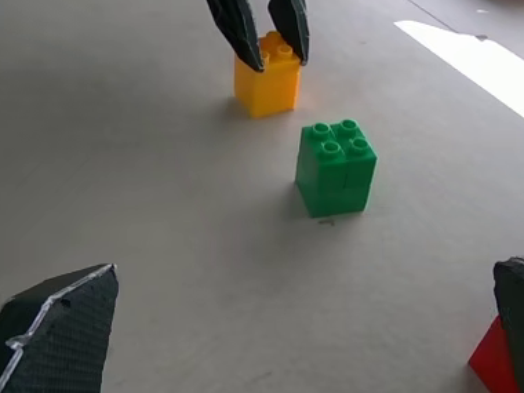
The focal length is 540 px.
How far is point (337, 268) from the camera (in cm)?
25.8
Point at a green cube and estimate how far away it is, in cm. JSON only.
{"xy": [338, 157], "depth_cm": 25.9}
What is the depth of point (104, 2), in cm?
43.5
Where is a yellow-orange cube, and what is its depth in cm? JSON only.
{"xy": [266, 91], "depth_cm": 32.7}
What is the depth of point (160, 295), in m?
0.24
